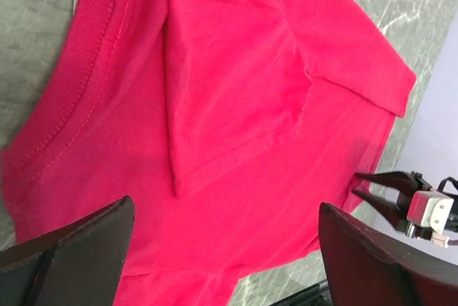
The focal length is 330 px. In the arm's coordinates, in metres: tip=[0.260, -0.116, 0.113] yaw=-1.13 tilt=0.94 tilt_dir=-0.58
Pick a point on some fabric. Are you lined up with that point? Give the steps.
Fabric: pixel (225, 93)
Spot straight below the gripper: (110, 151)
Offset right in the image ~ 0.100 m
Offset up in the image ~ 0.020 m
Image right, in the arm's axes = (cos(yaw), sin(yaw)) = (cos(-1.13), sin(-1.13)) = (0.427, -0.904)
Image up, in the arm's axes = (-sin(yaw), cos(yaw)) = (0.904, 0.427)
Move = offset right * image right + offset up * image up = 0.100 * (0.427, -0.904) + 0.020 * (0.904, 0.427) = (0.061, -0.082) m
New position = tip + move = (0.260, -0.116) + (0.061, -0.082) = (0.321, -0.198) m
Length of the move = sqrt(0.061**2 + (-0.082)**2) = 0.102 m
Lined up (within 0.02 m)? 0.102 >= 0.02, so no
